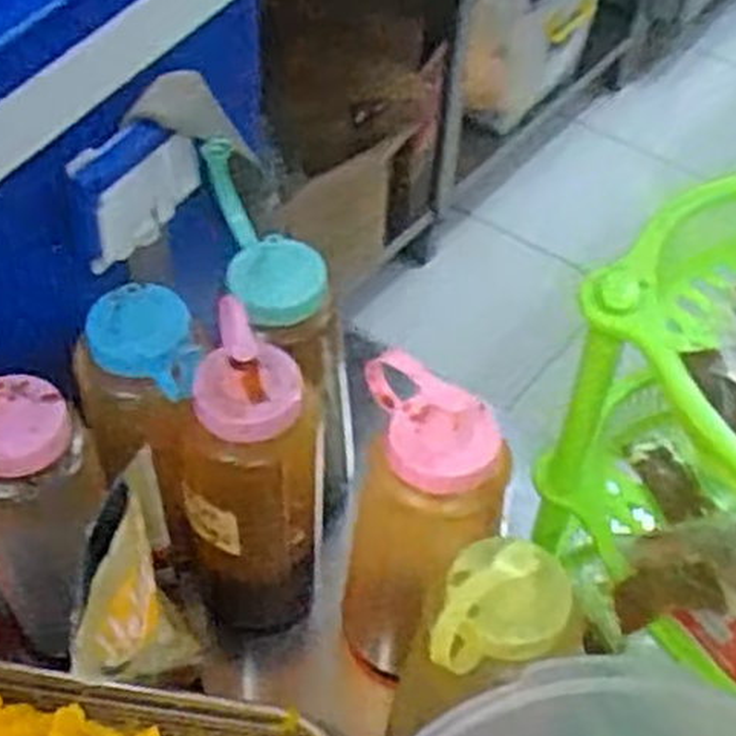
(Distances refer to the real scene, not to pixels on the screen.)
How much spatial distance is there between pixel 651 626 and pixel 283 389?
221 mm

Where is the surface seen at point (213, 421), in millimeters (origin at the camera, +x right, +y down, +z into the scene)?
(-82, 28, 567)

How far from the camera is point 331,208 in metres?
1.784

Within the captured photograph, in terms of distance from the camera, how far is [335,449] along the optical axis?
2.397 ft

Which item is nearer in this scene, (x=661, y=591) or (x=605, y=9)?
(x=661, y=591)

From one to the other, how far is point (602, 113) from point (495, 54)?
16.12 inches

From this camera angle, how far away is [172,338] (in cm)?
61.9

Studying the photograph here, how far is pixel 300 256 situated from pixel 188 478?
145 mm

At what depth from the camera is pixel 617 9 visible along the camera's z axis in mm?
2192

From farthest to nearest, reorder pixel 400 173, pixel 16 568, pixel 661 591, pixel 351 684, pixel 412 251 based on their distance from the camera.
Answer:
pixel 412 251 → pixel 400 173 → pixel 351 684 → pixel 16 568 → pixel 661 591

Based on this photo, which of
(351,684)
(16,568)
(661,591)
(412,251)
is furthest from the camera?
(412,251)

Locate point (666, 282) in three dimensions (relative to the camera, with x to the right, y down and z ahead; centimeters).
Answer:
(14.5, -4.1, 55.3)

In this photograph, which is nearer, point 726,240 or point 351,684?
point 726,240

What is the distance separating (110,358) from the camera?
0.608 meters

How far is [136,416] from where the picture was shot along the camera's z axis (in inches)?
23.90

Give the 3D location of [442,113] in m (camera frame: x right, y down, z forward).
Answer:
(0.119, -0.416, 1.848)

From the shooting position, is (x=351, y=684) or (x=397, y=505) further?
(x=351, y=684)

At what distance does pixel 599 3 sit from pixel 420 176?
616mm

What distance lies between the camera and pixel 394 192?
1837 mm

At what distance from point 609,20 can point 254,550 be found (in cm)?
180.9

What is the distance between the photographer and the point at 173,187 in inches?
24.99

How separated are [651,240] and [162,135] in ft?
0.859

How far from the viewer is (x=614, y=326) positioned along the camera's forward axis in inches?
19.36
